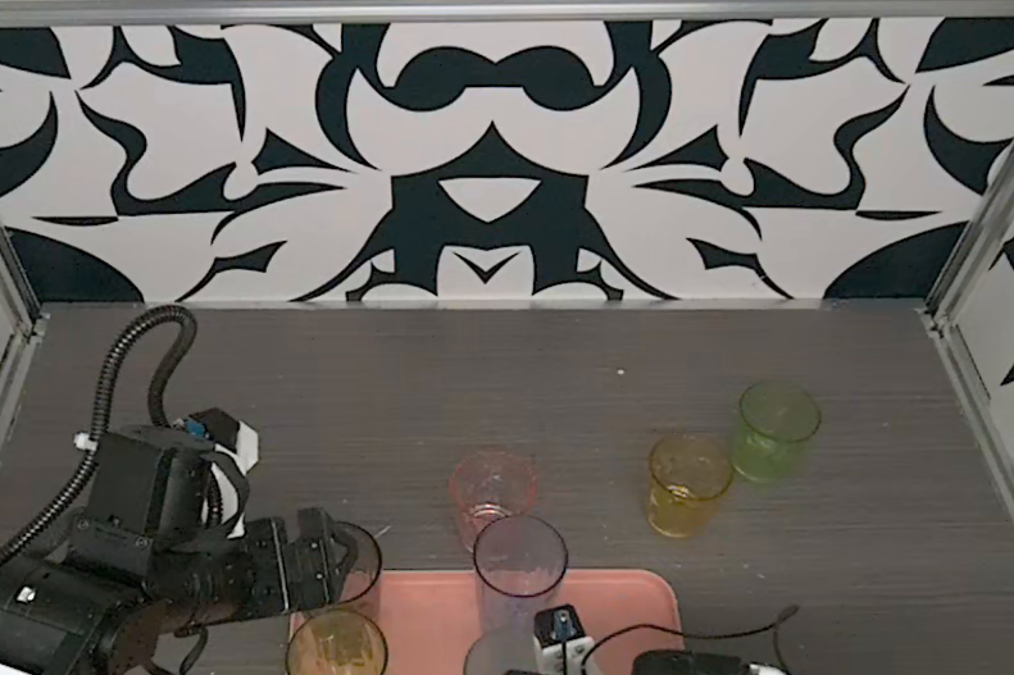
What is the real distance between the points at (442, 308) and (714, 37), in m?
0.466
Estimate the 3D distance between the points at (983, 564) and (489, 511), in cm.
52.0
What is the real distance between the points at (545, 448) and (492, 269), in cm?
27.4
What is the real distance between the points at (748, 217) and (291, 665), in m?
0.782
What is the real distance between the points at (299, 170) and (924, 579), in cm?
82.4
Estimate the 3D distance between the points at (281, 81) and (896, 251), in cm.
78.4
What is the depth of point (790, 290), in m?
1.288
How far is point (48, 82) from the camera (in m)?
1.028
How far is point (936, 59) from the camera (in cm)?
102.8
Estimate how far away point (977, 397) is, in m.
1.222
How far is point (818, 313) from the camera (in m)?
1.269
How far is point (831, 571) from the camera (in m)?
1.008
